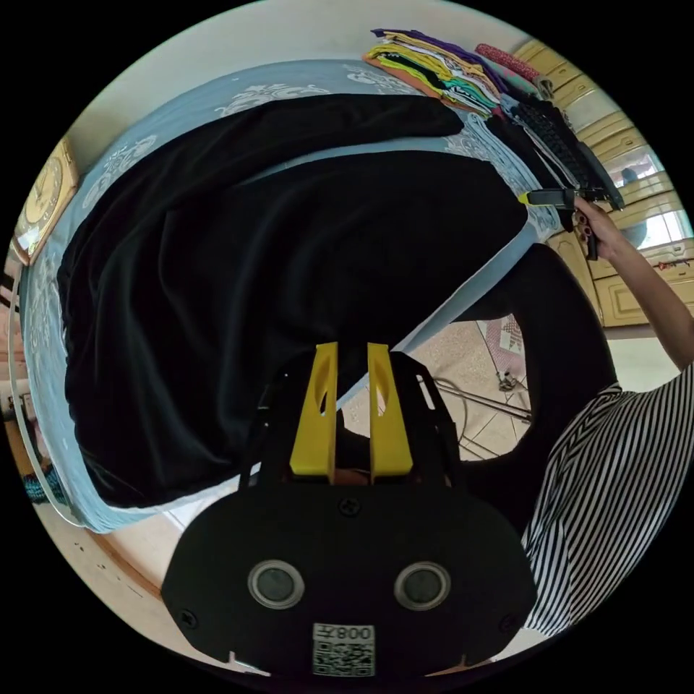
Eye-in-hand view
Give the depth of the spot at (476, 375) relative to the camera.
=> approx. 880 mm
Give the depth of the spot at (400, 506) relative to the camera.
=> approx. 46 mm
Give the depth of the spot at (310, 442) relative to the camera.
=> approx. 69 mm
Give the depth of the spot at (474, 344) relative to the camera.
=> approx. 864 mm
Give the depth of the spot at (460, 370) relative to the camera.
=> approx. 861 mm
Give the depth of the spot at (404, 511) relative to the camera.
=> approx. 45 mm
